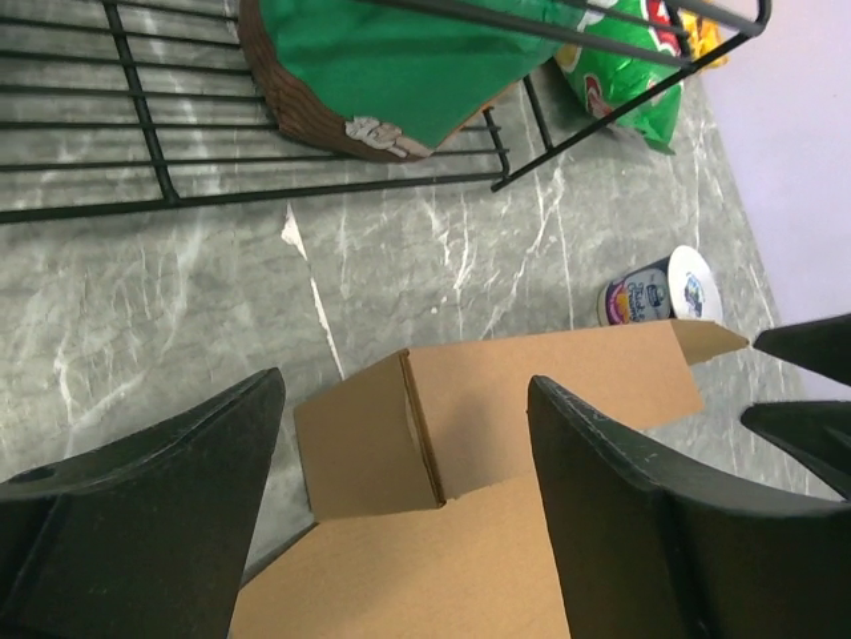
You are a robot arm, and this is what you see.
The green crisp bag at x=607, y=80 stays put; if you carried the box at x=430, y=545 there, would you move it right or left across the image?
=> Right.
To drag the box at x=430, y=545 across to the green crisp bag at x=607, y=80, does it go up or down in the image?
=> Up.
